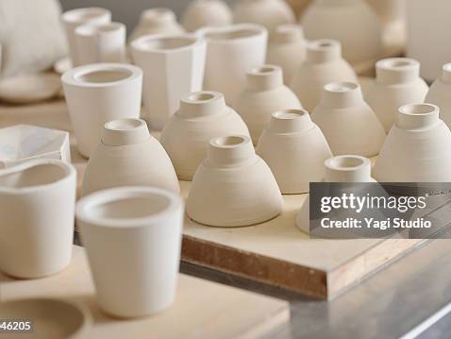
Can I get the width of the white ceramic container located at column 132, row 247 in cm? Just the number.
8
